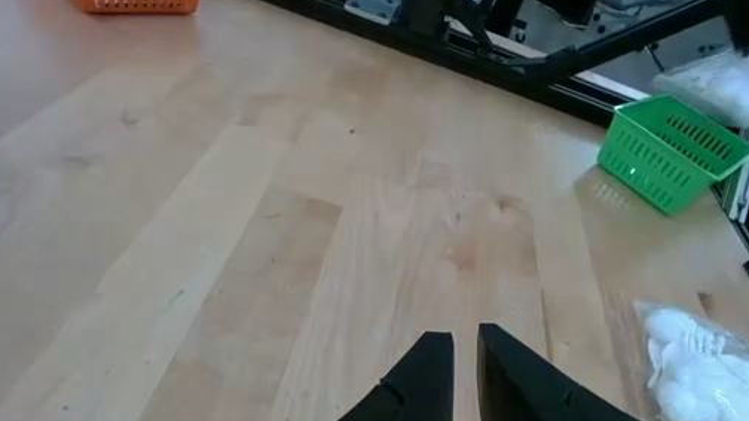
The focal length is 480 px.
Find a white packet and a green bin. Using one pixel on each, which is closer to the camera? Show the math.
White packet: pixel (727, 85), depth ~ 47.5 cm
Green bin: pixel (670, 152), depth ~ 42.2 cm
Depths: 42.2 < 47.5
Closer to the camera: green bin
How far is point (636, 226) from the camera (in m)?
0.42
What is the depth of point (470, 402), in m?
0.24
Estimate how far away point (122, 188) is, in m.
0.27
